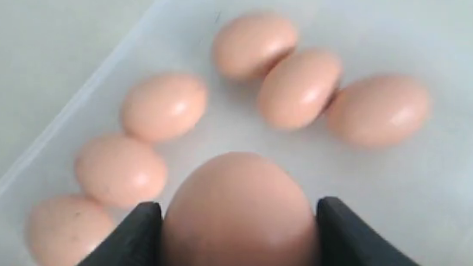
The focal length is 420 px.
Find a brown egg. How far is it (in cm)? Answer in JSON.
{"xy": [240, 255], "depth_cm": 9.4}
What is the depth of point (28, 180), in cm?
30.6
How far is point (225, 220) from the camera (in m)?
0.10
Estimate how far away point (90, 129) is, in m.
0.32
